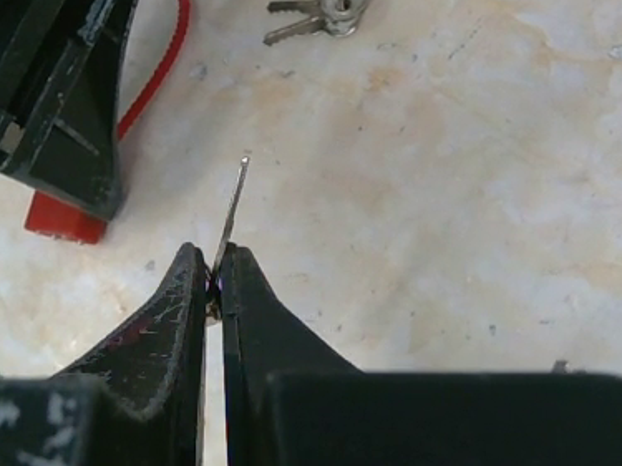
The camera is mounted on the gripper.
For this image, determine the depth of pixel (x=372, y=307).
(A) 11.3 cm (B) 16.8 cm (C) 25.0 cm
(C)
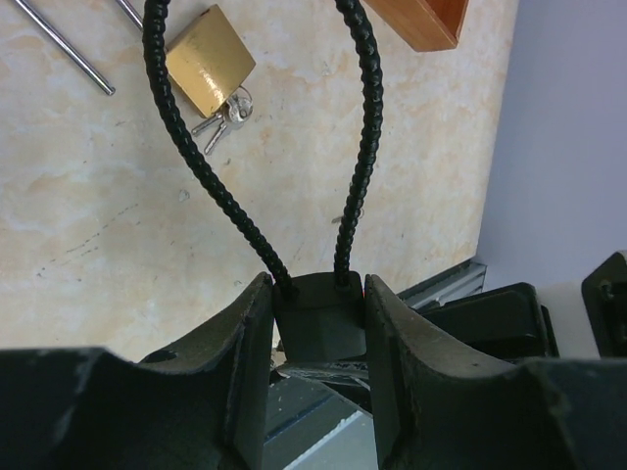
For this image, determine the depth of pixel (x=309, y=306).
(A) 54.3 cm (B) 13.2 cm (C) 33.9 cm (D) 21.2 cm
(B)
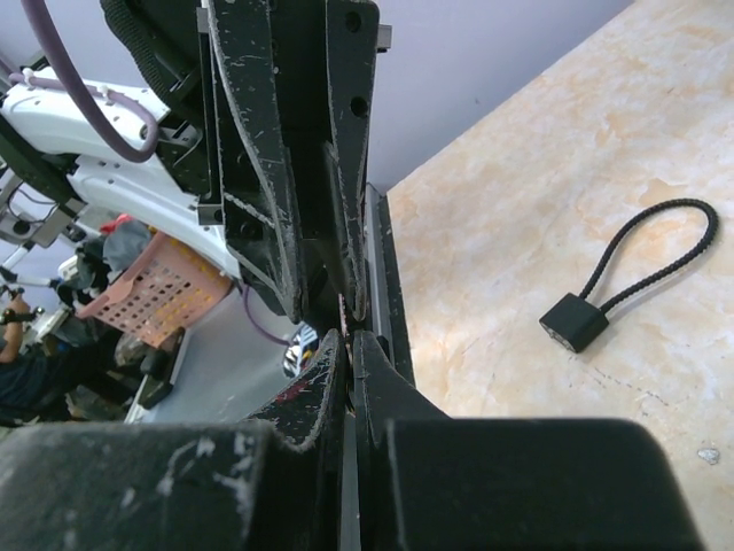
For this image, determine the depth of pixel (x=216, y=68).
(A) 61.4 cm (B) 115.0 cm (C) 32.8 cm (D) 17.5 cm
(D)
